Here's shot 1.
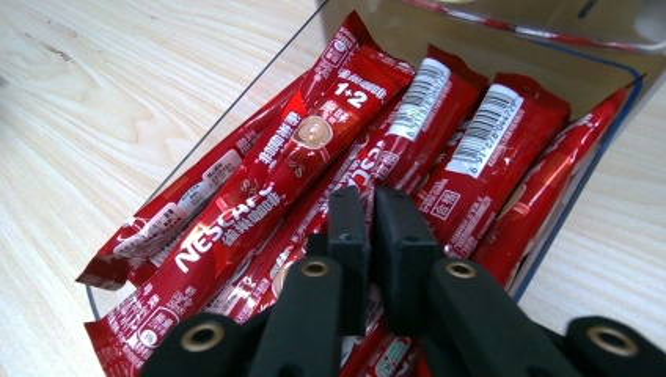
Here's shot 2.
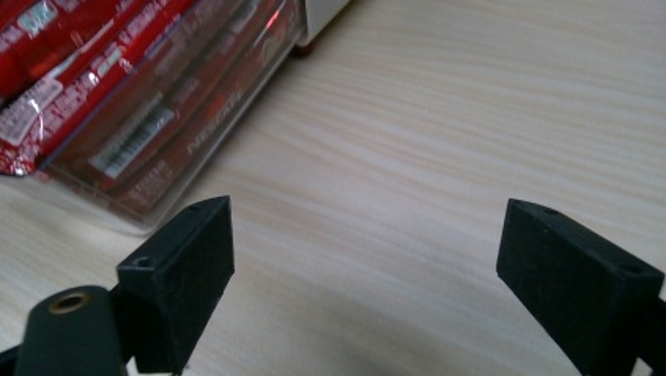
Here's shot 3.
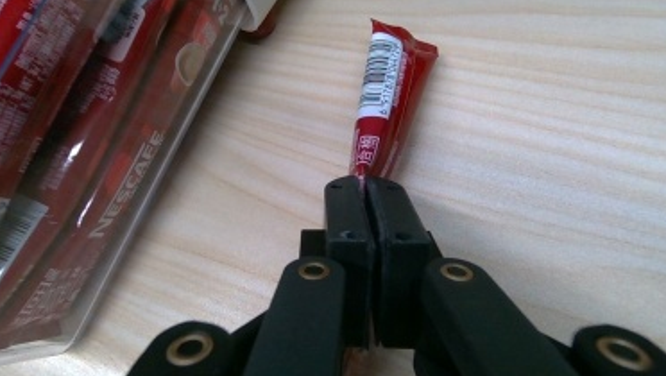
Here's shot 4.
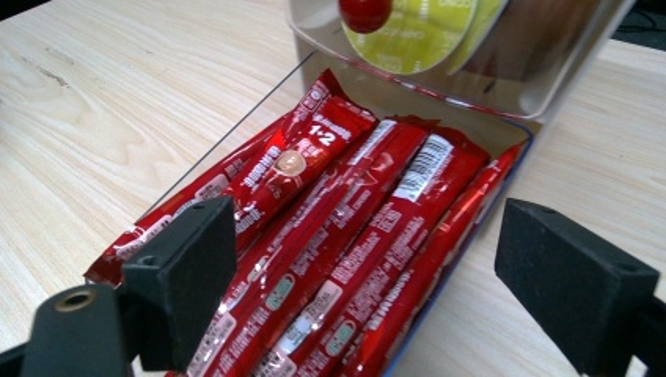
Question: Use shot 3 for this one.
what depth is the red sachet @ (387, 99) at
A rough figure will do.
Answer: 11 cm or so.

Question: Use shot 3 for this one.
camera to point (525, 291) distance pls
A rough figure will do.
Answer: The depth is 11 cm.

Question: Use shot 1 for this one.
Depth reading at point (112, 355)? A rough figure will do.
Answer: 10 cm.

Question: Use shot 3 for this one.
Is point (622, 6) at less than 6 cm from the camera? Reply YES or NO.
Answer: NO

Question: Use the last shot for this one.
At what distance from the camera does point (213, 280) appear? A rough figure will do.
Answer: The camera is 8 cm from point (213, 280).

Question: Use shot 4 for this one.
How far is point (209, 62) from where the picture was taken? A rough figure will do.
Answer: Its depth is about 34 cm.

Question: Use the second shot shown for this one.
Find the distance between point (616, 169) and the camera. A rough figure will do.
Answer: It's 17 cm away.

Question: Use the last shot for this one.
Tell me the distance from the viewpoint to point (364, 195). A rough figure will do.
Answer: It's about 14 cm away.

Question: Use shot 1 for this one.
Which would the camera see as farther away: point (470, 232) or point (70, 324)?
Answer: I'd go with point (70, 324).

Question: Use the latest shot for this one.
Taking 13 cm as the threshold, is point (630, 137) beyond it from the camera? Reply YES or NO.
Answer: YES

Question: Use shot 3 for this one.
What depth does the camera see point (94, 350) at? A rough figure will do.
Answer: That's 13 cm.

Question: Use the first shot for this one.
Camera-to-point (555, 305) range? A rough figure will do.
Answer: Maybe 15 cm.

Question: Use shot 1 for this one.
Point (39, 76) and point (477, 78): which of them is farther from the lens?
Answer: Point (39, 76), by depth.

